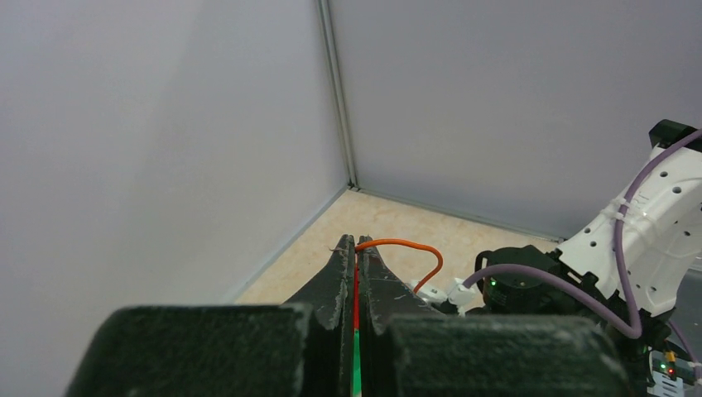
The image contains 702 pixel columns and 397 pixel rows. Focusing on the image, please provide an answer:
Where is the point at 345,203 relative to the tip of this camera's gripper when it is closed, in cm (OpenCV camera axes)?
(-3.4, -0.3, 95.2)

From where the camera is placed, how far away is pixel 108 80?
21.70 inches

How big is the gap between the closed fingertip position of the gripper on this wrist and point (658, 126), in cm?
44.8

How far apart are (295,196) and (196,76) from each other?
16.58 inches

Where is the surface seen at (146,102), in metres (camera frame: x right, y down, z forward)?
(-0.361, -0.164, 0.606)

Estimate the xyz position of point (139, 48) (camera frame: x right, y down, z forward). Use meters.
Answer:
(-0.354, -0.245, 0.577)

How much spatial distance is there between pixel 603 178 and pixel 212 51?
86.5 cm

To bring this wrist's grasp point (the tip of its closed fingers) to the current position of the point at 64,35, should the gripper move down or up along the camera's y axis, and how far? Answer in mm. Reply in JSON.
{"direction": "up", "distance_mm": 247}

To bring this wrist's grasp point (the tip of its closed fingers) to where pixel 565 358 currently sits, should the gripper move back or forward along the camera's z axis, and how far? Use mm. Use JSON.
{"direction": "back", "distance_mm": 112}

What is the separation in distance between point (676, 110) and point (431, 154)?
515 millimetres

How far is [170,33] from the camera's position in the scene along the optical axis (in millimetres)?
611

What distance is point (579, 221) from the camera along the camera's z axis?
87.3 cm

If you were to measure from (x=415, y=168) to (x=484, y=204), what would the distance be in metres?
0.221

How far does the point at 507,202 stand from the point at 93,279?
3.044 feet

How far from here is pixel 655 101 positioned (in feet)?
2.155

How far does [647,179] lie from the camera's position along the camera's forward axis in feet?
1.288

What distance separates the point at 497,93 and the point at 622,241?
0.509 m

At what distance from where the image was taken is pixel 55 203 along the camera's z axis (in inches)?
21.04

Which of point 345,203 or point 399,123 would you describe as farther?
point 345,203

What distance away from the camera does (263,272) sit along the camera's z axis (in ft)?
2.993

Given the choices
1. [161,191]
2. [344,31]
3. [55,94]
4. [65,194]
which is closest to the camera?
[55,94]

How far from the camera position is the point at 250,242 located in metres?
0.896

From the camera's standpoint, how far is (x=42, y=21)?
1.547 ft

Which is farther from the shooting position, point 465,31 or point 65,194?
point 465,31

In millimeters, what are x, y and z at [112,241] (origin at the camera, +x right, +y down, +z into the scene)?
(-424, 74, 616)

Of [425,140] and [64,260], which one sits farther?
[425,140]

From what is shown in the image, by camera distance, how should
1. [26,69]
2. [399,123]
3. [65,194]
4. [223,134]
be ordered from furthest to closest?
[399,123], [223,134], [65,194], [26,69]
